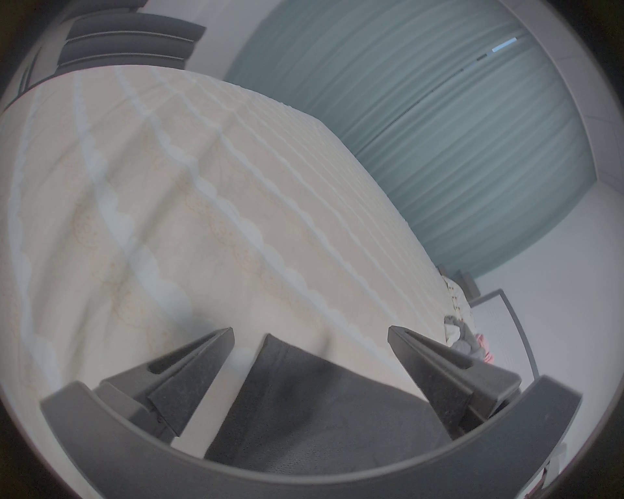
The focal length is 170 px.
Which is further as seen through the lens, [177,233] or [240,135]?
[240,135]

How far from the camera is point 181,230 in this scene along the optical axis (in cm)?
9.6

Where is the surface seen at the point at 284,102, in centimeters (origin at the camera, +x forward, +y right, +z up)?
(116.6, -23.9, 128.2)

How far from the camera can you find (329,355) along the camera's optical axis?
0.13m

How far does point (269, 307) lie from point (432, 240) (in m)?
1.71

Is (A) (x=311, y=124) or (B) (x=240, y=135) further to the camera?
(A) (x=311, y=124)

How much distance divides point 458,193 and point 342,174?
1323mm

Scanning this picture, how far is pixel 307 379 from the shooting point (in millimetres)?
102

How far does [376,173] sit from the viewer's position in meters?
1.24

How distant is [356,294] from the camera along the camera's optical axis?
19.9 centimetres

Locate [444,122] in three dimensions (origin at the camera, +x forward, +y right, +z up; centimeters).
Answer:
(86.1, 100.1, 95.7)

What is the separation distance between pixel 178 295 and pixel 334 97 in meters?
1.57

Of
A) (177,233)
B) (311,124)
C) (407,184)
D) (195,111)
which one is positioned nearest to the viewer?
(177,233)

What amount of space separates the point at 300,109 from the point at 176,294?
5.298ft

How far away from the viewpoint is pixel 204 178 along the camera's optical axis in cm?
12.9

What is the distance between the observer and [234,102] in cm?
25.8

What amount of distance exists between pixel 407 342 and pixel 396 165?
144.0cm

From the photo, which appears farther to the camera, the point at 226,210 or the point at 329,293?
the point at 329,293

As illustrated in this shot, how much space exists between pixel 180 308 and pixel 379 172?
1459 millimetres

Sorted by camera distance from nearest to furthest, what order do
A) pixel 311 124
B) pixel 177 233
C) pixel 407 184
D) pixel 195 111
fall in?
pixel 177 233 → pixel 195 111 → pixel 311 124 → pixel 407 184

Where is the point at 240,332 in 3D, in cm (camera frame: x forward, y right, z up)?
(9.3, -4.4, -5.2)

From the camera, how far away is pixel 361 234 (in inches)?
12.18

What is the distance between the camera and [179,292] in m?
0.08
